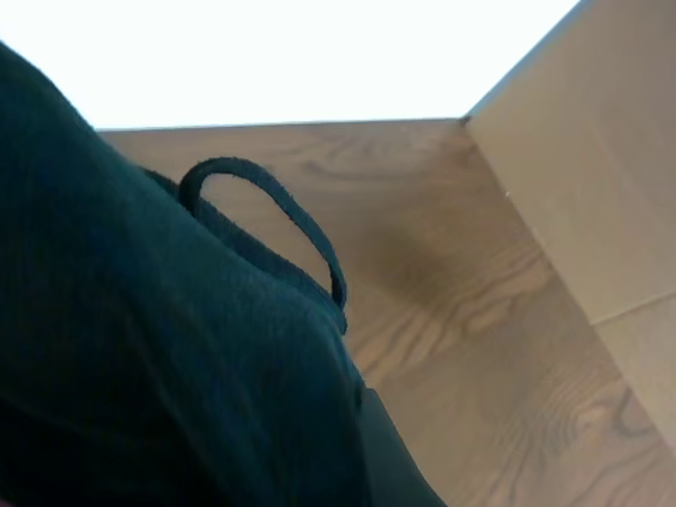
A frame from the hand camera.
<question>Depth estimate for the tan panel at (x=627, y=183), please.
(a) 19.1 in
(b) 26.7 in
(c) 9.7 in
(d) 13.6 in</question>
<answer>(b) 26.7 in</answer>
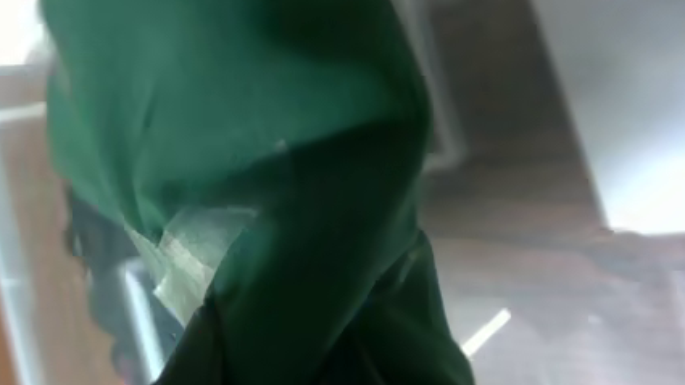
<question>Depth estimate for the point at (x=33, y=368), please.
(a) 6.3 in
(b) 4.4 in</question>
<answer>(a) 6.3 in</answer>
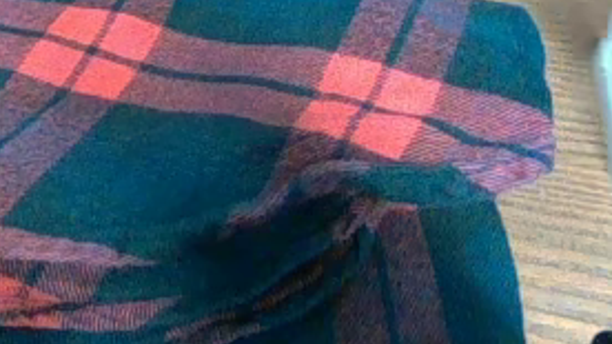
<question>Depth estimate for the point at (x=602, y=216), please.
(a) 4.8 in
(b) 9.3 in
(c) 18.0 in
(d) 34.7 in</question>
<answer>(b) 9.3 in</answer>
